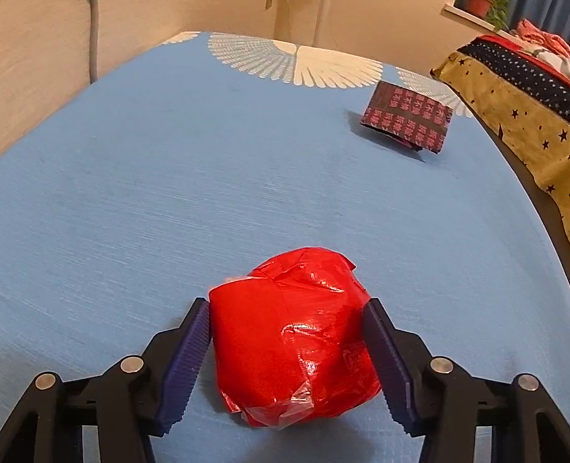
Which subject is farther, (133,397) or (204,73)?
(204,73)

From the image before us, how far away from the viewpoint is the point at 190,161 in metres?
0.21

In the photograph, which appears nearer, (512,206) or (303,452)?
(303,452)

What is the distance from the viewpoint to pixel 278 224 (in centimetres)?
18.1

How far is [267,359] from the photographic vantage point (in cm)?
10.0

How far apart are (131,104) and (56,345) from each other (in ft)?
0.73

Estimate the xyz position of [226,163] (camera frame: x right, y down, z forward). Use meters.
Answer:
(-0.041, -0.047, 0.213)

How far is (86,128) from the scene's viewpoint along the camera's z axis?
21.4 centimetres

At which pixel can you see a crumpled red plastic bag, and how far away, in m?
(294, 341), 0.103 m

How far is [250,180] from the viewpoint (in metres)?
0.20

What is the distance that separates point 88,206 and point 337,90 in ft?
0.96

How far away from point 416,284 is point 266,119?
0.609 ft

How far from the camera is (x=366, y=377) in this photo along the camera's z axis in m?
0.10

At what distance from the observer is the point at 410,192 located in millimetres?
223

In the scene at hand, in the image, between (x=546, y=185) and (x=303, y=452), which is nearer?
(x=303, y=452)

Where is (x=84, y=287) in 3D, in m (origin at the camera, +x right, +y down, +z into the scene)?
(-0.100, 0.028, 0.133)

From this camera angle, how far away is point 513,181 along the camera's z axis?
24.6 centimetres

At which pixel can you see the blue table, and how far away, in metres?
(85, 224), 0.157 metres

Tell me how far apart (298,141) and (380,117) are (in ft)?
0.27

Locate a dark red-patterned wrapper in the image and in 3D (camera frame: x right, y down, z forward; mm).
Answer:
[406,119], at (109, -99, 254)
